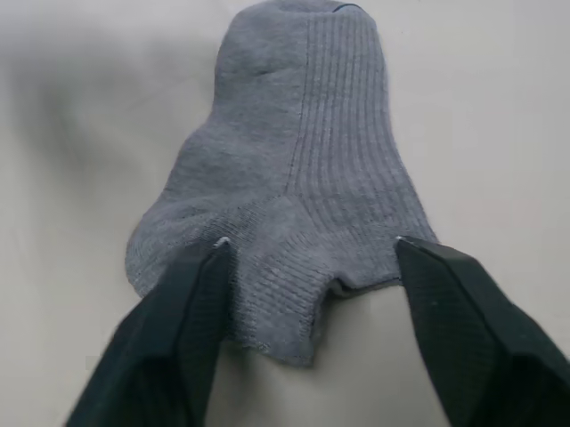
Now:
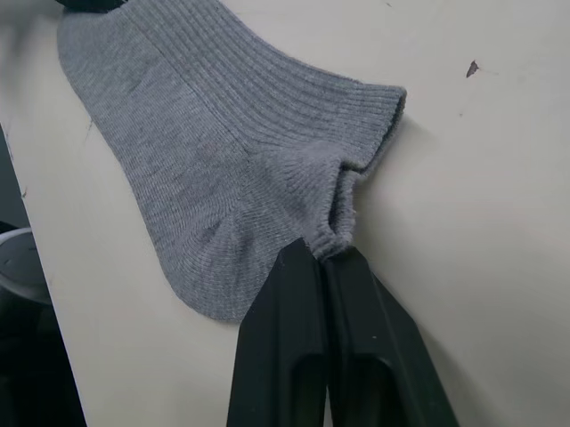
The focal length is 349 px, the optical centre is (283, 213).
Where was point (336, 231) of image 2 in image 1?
moved
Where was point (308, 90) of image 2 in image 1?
moved
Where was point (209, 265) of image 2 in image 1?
moved
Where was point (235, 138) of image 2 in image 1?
moved
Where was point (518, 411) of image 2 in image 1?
out of view
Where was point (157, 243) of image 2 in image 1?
moved
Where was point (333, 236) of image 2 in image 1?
moved
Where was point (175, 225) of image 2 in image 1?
moved
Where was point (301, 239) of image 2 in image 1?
moved
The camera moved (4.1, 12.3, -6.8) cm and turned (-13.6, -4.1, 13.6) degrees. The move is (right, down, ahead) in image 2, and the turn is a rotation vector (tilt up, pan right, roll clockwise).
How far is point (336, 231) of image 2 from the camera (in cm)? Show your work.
Same point in image 1: it moved, so can't triangulate
Estimated depth ≈ 8.6 cm
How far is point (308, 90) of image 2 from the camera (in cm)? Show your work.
Same point in image 1: it moved, so can't triangulate
Estimated depth ≈ 11.5 cm
